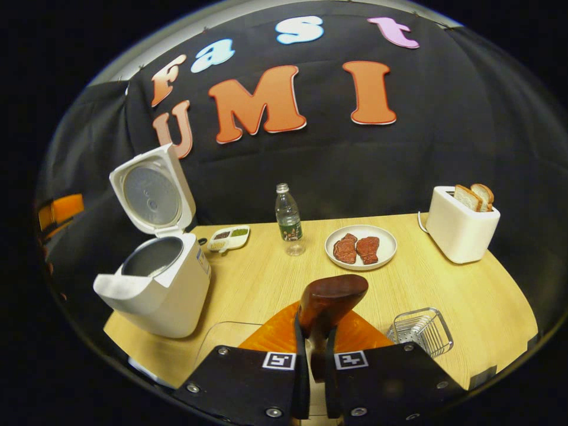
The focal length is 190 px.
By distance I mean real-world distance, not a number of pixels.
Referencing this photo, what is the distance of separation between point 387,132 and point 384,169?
15.2cm

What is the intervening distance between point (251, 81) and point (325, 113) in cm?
31.5

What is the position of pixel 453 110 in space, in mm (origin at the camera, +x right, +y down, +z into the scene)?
(597, -446, 383)

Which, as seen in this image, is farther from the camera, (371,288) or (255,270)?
(255,270)

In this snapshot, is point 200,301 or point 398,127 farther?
point 398,127

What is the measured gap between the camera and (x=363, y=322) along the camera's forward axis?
0.306ft

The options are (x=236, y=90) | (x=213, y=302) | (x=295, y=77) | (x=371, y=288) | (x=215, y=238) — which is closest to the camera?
(x=371, y=288)

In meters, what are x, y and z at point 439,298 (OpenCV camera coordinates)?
(0.308, 0.200, 0.250)

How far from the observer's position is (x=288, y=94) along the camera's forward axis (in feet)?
1.765

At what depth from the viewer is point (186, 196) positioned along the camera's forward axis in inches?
16.23

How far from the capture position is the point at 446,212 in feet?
1.142

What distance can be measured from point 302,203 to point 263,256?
29.0 cm

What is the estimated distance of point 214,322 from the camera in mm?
341

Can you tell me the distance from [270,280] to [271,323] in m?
0.377

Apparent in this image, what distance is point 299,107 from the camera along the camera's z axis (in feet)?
1.832

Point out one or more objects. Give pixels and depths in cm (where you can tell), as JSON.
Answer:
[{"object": "wooden spoon", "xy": [328, 305]}, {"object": "rice cooker", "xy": [160, 277], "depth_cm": 29.7}]

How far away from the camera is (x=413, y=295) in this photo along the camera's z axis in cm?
28.9

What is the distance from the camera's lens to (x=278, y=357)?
0.062 metres
